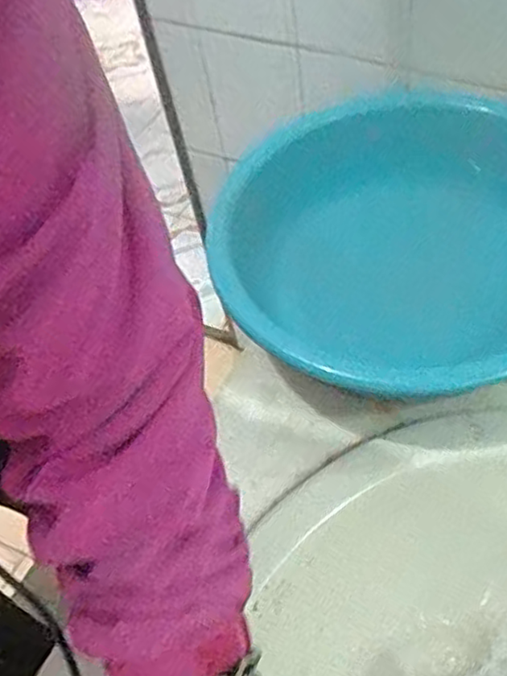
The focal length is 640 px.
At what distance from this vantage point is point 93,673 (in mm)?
346

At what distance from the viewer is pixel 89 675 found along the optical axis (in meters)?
0.347

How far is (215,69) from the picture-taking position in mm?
954

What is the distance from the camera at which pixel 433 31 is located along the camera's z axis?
0.763 m

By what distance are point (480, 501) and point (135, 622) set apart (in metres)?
0.328

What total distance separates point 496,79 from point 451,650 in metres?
0.623

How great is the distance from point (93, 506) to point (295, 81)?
2.424 feet

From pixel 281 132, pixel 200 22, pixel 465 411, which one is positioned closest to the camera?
pixel 465 411

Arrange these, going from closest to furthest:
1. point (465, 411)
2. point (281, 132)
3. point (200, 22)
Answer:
point (465, 411) → point (281, 132) → point (200, 22)

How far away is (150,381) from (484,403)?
342 millimetres

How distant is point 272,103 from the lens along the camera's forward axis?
0.941m

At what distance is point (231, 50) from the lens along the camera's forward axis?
0.924 meters

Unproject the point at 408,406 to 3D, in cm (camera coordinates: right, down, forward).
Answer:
(13.6, 6.1, 54.9)

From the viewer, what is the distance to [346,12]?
2.645 feet

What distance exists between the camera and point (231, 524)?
0.334m

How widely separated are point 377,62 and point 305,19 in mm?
102

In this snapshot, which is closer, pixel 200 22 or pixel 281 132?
pixel 281 132

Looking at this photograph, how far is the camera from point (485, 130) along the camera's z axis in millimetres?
642

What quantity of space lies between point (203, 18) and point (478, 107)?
0.437 meters

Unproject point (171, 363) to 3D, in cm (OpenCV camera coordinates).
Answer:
(-3.6, 1.3, 30.5)

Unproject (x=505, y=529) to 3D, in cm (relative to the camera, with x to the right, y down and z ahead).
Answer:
(21.5, 16.4, 50.9)
